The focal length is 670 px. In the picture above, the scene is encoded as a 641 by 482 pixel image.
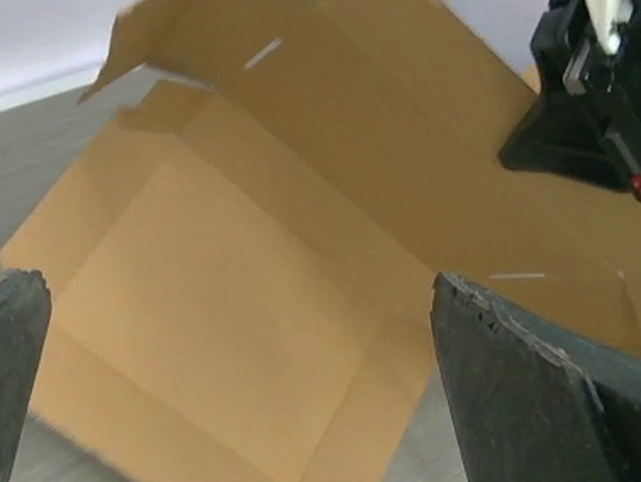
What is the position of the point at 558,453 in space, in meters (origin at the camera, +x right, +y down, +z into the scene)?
(0.032, 0.028, 0.094)

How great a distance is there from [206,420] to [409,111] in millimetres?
318

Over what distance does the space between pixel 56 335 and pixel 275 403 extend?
19.5cm

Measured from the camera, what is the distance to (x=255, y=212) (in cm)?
61.8

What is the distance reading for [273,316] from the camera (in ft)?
2.00

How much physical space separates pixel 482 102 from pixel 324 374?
326mm

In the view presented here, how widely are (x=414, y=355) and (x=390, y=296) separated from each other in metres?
0.07

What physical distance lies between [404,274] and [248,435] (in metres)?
0.19

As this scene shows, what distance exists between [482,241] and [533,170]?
106mm

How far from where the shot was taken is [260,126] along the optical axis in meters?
0.53

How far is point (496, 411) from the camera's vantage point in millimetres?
116

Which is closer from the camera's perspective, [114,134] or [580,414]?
[580,414]

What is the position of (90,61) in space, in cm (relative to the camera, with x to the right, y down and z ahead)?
(-27.0, -21.0, 75.0)

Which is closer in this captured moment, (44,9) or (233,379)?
(233,379)

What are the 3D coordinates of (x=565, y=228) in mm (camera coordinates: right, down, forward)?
(147, -8, 417)

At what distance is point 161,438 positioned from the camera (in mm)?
542

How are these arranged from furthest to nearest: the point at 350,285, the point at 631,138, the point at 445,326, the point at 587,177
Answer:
1. the point at 350,285
2. the point at 587,177
3. the point at 631,138
4. the point at 445,326

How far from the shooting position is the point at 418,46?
1.154 ft

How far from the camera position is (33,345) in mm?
135

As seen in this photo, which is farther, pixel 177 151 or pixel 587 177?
pixel 177 151

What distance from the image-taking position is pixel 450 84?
364mm

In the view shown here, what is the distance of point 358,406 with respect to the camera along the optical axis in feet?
2.00

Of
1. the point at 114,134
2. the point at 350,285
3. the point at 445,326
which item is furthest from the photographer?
the point at 350,285
